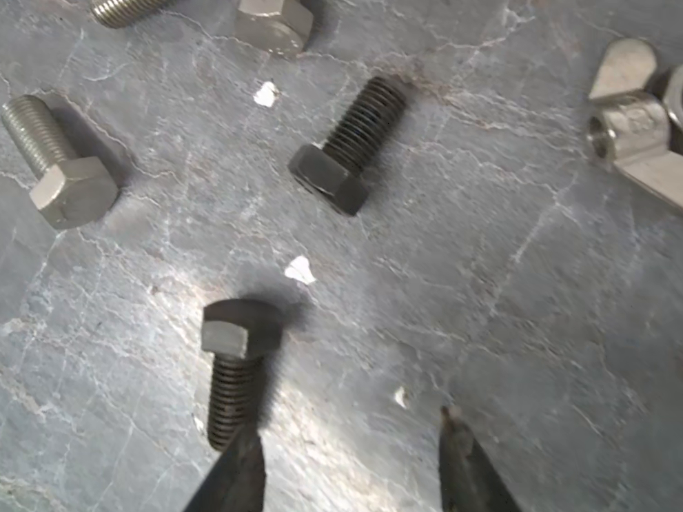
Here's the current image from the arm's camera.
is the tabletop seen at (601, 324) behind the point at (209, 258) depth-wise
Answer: no
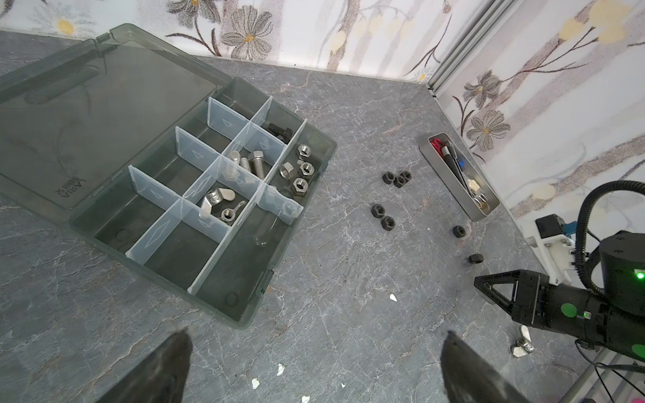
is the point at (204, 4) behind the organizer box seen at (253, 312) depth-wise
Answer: yes
